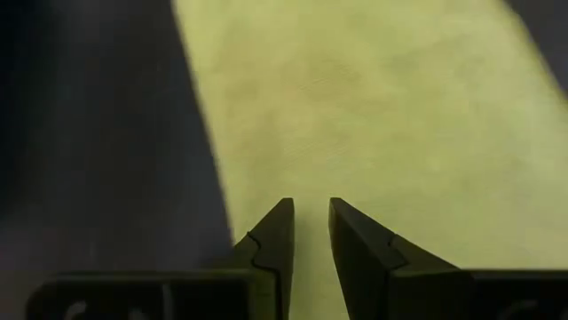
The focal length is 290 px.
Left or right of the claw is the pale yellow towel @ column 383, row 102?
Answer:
right
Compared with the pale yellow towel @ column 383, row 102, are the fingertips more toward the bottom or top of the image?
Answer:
bottom
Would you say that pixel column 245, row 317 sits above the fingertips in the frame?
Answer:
no
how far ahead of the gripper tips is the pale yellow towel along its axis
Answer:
approximately 1.7 inches
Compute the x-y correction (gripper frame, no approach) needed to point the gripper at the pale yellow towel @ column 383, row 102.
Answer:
right 1.4 inches / up 1.4 inches
